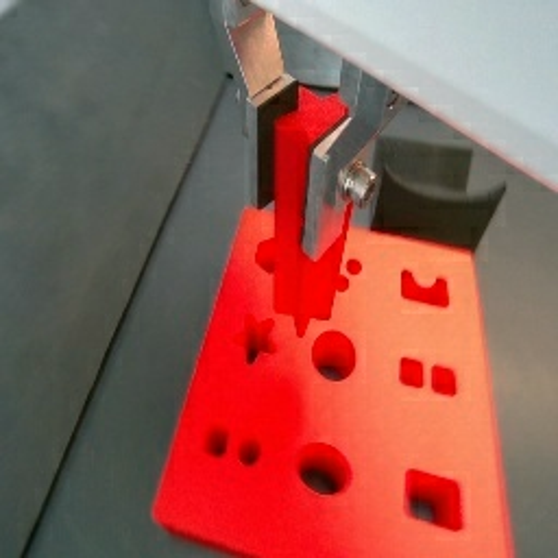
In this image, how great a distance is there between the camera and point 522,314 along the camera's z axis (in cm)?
34.9

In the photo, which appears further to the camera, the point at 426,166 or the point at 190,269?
the point at 426,166

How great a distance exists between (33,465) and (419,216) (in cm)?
40.3

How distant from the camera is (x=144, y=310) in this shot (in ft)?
1.199

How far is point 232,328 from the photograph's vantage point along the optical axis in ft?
0.961

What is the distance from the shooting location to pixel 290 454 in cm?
24.4

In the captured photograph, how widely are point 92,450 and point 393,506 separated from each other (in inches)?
9.81

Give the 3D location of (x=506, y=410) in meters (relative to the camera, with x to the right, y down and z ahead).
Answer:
(0.211, 0.088, 0.304)

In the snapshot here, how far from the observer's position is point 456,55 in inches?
2.48

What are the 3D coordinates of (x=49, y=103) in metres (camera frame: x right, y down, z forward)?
(-0.218, -0.130, 0.330)

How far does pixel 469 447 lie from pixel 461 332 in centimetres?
7.5

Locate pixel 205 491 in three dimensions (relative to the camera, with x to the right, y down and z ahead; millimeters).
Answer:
(-46, 108, 233)

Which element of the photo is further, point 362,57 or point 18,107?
point 18,107

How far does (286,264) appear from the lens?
0.170m

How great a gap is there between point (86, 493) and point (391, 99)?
1.031 feet

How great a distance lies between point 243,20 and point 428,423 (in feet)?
0.777

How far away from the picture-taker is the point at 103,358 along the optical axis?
33.6cm

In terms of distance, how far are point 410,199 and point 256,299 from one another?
189mm

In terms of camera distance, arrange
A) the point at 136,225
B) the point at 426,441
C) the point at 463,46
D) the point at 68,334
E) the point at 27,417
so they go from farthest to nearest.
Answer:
the point at 136,225, the point at 68,334, the point at 27,417, the point at 426,441, the point at 463,46

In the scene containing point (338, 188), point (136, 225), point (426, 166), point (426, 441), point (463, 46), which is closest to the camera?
point (463, 46)

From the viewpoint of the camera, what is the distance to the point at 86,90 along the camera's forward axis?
1.193ft

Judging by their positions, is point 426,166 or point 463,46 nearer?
point 463,46

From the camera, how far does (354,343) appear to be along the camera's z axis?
28.4cm
